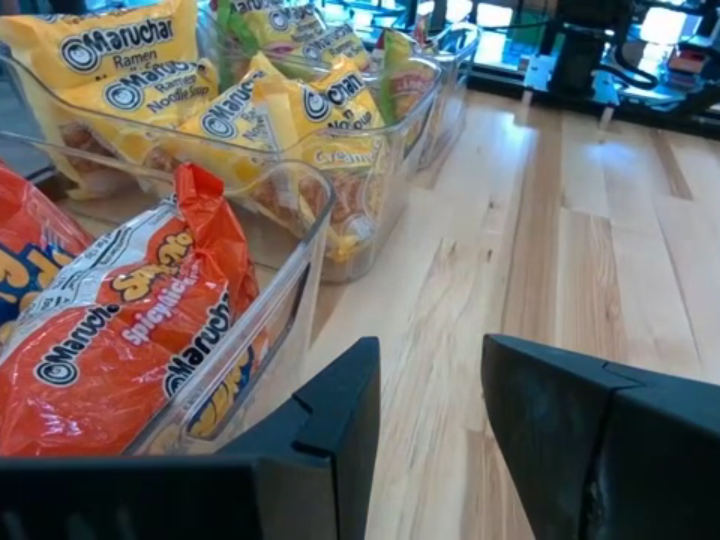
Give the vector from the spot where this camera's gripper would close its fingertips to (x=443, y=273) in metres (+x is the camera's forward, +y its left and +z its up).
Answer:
(0.219, -0.041, 0.017)

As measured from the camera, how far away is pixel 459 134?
534 millimetres

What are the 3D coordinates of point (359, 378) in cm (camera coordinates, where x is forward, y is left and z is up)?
(8.2, 0.0, -1.8)

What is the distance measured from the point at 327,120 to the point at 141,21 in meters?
0.171

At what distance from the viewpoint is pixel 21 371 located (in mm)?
112

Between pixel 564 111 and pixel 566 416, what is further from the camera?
pixel 564 111

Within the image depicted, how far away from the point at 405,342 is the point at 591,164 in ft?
1.158

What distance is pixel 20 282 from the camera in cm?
17.7

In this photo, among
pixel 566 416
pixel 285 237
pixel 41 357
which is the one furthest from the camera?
pixel 285 237

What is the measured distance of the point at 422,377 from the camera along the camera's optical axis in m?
0.253

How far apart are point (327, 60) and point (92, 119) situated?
0.738ft

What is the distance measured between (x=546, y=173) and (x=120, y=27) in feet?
1.251

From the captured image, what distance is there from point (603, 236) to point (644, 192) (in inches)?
4.73

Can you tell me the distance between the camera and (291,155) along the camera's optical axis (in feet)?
0.917

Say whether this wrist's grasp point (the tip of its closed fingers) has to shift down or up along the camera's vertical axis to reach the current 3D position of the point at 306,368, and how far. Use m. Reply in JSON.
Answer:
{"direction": "down", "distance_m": 0.031}

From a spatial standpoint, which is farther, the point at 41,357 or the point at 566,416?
the point at 41,357

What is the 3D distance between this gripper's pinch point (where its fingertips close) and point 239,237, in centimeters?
9.7

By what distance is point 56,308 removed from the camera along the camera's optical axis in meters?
0.132

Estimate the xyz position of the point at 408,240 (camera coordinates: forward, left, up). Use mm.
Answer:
(357, -36, 21)

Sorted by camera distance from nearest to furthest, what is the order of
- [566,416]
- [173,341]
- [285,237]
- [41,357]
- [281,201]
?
[566,416]
[41,357]
[173,341]
[281,201]
[285,237]

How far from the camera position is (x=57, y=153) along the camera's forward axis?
1.124ft

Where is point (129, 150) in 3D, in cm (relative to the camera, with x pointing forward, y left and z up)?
(32.2, 14.9, 7.7)

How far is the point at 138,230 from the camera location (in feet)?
0.545

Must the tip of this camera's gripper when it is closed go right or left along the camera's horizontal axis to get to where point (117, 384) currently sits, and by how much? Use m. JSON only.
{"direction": "left", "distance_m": 0.074}

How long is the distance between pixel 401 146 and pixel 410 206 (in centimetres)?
7.5

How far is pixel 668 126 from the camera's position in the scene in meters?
0.630

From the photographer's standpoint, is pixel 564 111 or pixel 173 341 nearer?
pixel 173 341
